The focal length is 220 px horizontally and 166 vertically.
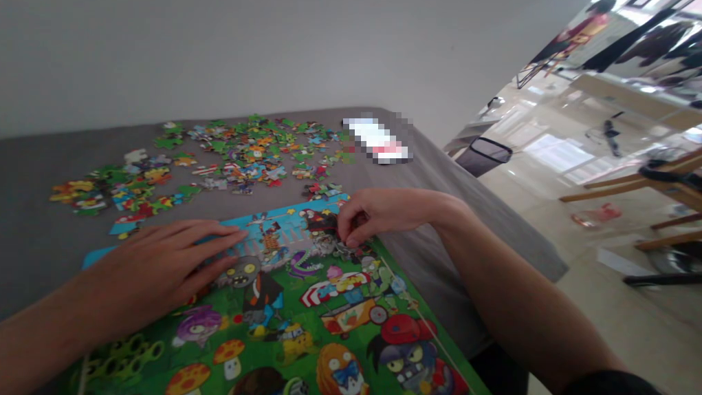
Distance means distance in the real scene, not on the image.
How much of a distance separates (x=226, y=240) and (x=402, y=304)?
204 millimetres

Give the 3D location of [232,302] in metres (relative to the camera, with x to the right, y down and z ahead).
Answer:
(-0.114, 0.132, 0.218)

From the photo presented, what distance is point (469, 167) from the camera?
4.270 feet

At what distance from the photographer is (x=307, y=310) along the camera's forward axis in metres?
0.230

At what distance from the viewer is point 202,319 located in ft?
0.669

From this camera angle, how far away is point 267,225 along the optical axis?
27.3 centimetres

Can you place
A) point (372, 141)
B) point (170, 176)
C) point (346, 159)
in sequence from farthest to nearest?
point (372, 141) → point (346, 159) → point (170, 176)

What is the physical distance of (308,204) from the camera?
0.996 feet

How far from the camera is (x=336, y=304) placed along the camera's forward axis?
0.241 metres

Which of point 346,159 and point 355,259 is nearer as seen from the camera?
point 355,259

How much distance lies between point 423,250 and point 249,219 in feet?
0.755

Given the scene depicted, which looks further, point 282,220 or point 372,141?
point 372,141

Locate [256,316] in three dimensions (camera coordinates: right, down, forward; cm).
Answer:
(-8.9, 14.7, 21.7)

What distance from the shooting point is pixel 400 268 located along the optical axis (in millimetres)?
281

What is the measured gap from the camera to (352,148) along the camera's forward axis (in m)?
0.431

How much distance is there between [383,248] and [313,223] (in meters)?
0.097

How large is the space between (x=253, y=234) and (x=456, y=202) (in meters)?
0.226

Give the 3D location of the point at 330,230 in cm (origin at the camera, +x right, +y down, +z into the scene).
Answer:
(-2.8, 5.5, 29.1)

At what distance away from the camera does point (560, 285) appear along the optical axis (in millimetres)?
1026

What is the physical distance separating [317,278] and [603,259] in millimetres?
1599

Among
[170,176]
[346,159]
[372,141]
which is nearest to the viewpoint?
[170,176]

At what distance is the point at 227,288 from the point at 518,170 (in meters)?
4.958
